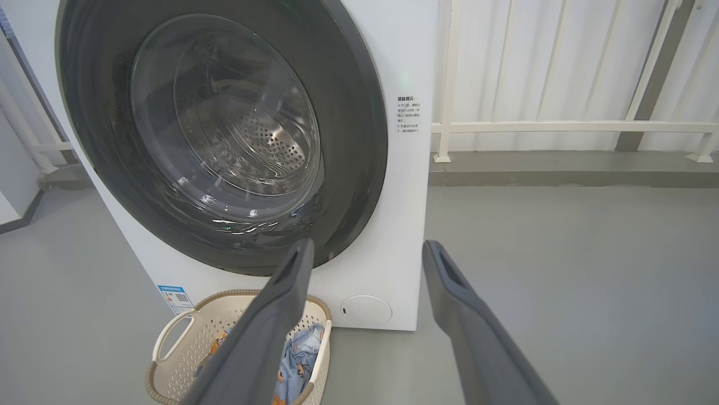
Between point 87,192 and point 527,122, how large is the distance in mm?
2009

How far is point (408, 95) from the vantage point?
0.347 metres

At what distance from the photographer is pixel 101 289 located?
76.2 cm

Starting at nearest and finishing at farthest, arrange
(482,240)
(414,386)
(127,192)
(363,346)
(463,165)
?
(127,192) < (414,386) < (363,346) < (482,240) < (463,165)

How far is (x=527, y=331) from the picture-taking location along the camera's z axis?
22.89 inches

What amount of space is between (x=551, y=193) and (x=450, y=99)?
532mm

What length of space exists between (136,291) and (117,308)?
0.058m

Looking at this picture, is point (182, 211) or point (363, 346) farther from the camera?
point (363, 346)

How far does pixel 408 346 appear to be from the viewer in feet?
1.886

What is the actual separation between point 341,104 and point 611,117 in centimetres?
134.8

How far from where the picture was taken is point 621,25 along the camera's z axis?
95.1 centimetres

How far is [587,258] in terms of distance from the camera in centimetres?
75.2

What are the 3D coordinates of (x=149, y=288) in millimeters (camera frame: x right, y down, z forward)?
(-573, 239, 759)

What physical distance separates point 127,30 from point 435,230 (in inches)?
33.30

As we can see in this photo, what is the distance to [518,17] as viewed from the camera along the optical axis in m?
1.000

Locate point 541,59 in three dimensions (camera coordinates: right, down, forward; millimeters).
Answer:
(700, -544, 1056)

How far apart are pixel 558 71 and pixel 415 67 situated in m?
1.077

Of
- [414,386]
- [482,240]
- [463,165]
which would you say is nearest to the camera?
[414,386]

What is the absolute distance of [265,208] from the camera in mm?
491

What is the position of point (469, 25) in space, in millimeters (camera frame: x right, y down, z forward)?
(415, -657, 1038)

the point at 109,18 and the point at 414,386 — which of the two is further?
the point at 414,386

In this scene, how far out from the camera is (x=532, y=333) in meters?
0.578

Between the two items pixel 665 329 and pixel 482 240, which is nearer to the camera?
pixel 665 329
